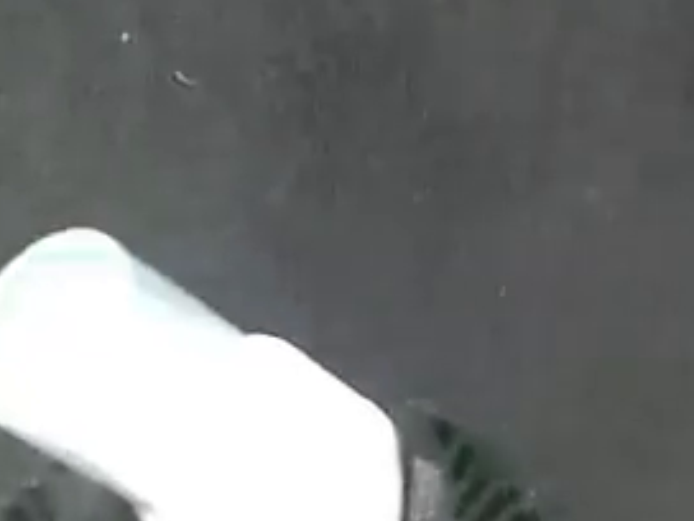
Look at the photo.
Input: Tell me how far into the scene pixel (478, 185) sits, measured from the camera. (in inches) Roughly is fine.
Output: 7 in.
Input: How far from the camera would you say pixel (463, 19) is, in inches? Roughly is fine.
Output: 6 in.
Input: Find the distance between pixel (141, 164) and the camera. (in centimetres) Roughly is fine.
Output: 15 cm.
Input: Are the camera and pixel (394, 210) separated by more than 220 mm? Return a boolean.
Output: False
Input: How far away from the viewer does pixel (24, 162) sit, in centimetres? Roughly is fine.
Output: 15 cm.
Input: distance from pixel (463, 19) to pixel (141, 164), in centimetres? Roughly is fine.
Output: 5 cm.
